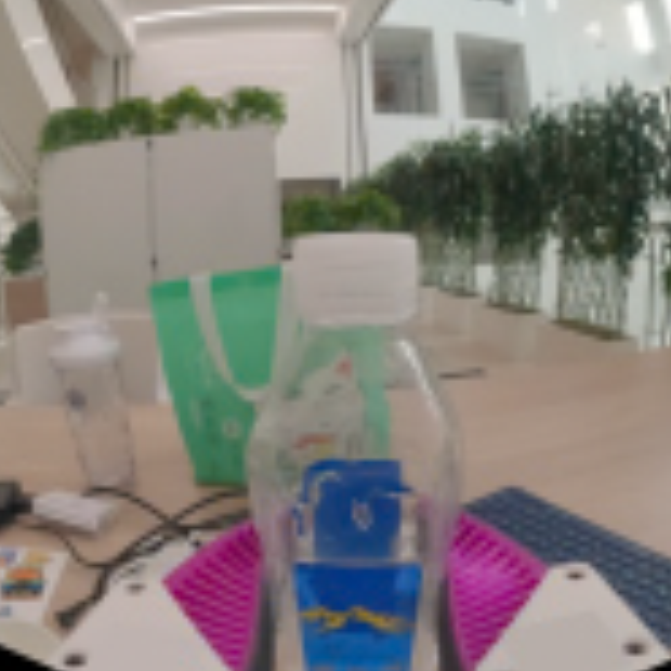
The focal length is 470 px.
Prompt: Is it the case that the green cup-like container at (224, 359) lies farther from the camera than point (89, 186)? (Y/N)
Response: N

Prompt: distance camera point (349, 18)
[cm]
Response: 678.3 cm

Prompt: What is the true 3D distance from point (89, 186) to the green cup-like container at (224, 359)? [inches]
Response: 104.1 in

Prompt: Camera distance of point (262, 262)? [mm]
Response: 2855 mm

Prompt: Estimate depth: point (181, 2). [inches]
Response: 246.7 in

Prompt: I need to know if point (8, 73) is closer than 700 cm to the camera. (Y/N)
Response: Y

